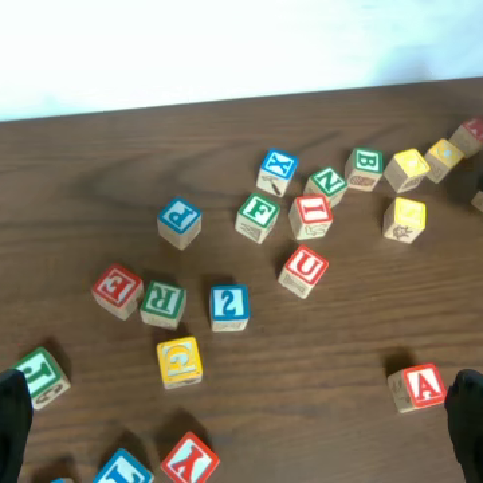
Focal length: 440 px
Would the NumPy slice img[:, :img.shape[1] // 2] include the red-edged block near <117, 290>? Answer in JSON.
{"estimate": "yes"}

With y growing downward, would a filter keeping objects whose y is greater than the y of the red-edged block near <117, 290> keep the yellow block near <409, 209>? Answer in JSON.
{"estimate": "no"}

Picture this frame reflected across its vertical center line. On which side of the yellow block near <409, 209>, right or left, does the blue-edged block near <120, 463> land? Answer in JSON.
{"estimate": "right"}

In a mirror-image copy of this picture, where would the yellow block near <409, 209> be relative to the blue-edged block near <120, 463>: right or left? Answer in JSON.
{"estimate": "left"}

